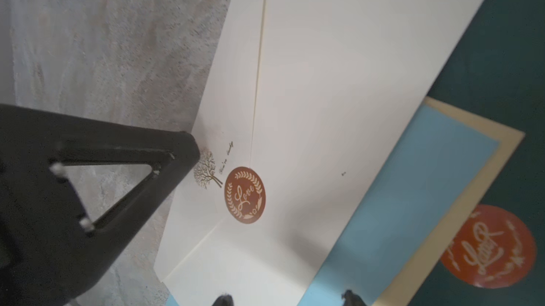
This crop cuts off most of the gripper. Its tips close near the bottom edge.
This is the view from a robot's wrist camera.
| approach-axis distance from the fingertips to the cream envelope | 7 centimeters |
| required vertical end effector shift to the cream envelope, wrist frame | up 9 centimeters |
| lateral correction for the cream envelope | right |
